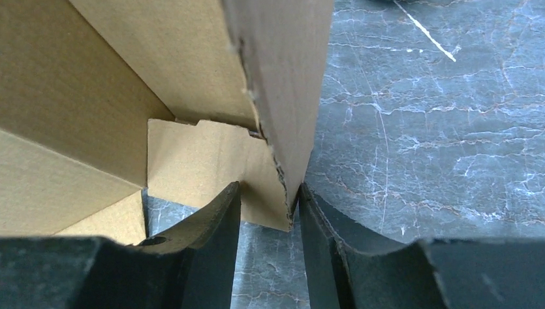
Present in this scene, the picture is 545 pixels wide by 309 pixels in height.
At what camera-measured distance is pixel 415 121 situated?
0.167m

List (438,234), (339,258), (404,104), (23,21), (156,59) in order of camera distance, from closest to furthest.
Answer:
(339,258)
(23,21)
(156,59)
(438,234)
(404,104)

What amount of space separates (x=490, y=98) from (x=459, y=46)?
3.8cm

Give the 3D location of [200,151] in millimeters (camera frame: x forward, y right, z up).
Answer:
(164, -42, 2)

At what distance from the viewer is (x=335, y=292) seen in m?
0.062

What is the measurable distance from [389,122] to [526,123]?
75 mm

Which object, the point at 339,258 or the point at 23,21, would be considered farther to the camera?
the point at 23,21

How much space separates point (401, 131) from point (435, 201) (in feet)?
0.142

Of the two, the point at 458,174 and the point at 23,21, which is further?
the point at 458,174

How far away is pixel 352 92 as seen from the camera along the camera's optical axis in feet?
0.578

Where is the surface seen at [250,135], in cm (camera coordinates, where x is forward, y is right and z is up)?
(16.1, -1.3, 1.1)

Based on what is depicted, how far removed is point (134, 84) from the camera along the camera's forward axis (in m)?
0.135

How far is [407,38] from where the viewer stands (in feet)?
0.596

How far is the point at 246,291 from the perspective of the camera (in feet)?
0.500

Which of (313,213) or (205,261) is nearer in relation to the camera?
(205,261)

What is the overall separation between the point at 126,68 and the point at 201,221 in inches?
3.24

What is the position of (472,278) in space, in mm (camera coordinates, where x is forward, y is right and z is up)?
(31, 22, -14)

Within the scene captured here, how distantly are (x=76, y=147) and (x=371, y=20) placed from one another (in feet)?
0.614

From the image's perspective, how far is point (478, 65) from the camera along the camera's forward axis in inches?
6.77

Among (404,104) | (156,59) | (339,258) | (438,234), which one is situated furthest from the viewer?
(404,104)

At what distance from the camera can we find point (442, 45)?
0.178 m

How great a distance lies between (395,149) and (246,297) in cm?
11.8

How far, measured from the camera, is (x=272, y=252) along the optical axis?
6.16 inches
